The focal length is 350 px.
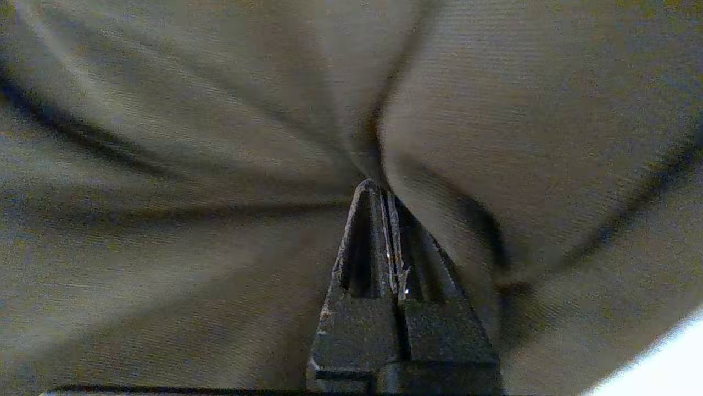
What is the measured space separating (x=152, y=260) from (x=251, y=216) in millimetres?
40

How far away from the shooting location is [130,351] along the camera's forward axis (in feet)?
0.396

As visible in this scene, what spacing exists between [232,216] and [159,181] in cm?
2.8

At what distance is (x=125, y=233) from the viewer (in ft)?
0.422

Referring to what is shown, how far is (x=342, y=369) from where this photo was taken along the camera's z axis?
67mm

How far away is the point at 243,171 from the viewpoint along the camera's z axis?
0.121 metres

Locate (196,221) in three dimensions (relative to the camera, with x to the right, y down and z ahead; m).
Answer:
(-0.057, 0.008, 0.130)

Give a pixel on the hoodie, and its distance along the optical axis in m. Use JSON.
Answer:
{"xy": [220, 165], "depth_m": 0.120}

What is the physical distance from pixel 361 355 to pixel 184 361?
0.080 metres

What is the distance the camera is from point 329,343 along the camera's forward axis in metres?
0.071

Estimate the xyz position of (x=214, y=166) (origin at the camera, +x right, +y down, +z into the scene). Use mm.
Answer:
(-47, -11, 121)

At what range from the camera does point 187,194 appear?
128 mm

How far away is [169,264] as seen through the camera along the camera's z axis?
12.8 centimetres

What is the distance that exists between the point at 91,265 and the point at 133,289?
17 millimetres

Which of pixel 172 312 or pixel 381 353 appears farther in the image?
pixel 172 312

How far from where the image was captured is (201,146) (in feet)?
0.383
